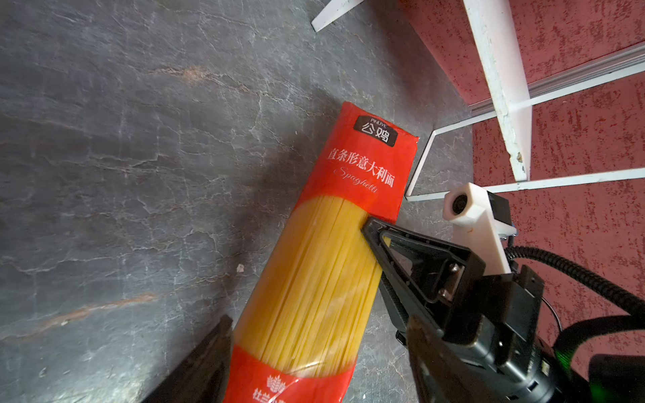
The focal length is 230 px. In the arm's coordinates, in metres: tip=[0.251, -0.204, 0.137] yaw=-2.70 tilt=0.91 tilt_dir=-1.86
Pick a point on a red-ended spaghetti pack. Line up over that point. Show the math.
Red-ended spaghetti pack: pixel (299, 332)
Spot straight below the gripper: (217, 285)
Offset right in the image: about 0.023 m
Offset up in the image: about -0.017 m
Image right, in the arm's axes = (cos(yaw), sin(yaw)) = (cos(-2.70), sin(-2.70)) = (-0.904, -0.427)
Image up, in the arm's axes = (-sin(yaw), cos(yaw)) = (0.427, -0.904)
Move = offset right * image right + offset up * image up = 0.023 * (-0.904, -0.427) + (-0.017) * (0.427, -0.904) = (-0.028, 0.006) m
Target = tip + move = (0.251, -0.204) + (-0.028, 0.006) = (0.223, -0.198) m
Distance to move = sqrt((-0.028)^2 + 0.006^2) = 0.029 m
Lined up before the move (within 0.02 m)? 0.029 >= 0.02, so no
